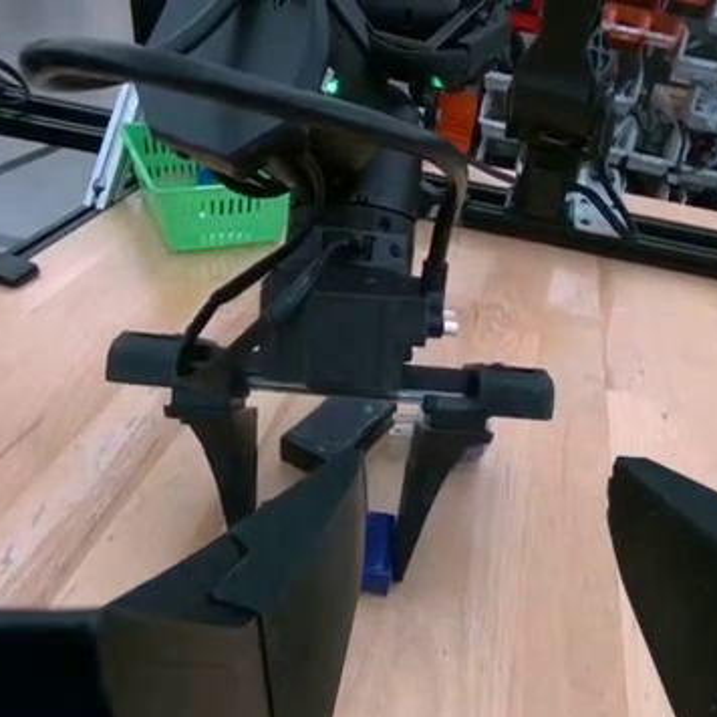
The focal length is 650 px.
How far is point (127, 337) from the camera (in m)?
0.255
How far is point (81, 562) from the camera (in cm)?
27.6
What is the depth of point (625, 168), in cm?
210.6
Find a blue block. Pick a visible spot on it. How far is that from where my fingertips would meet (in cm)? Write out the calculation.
Where the fingertips would meet: pixel (486, 478), depth ≈ 10.9 cm
Blue block: pixel (381, 522), depth ≈ 29.4 cm
Ahead = object depth - fingertip depth = 29.4 - 10.9 = 18.5 cm
Right of the fingertips ≈ -2.9 cm
Down from the fingertips ≈ 5.2 cm
Straight-line distance = √(ahead² + right² + down²) = √(18.5² + (-2.9)² + 5.2²) = 19.4 cm
